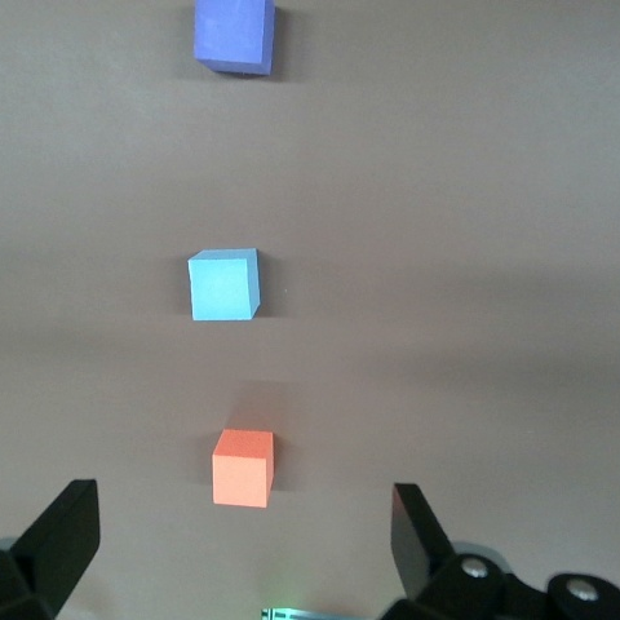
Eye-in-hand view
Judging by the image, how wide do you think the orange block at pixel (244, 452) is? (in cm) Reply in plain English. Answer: roughly 6.6 cm
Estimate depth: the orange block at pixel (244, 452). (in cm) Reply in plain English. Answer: 56.0 cm.
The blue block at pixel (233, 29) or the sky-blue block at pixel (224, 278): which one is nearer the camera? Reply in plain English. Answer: I'd say the blue block.
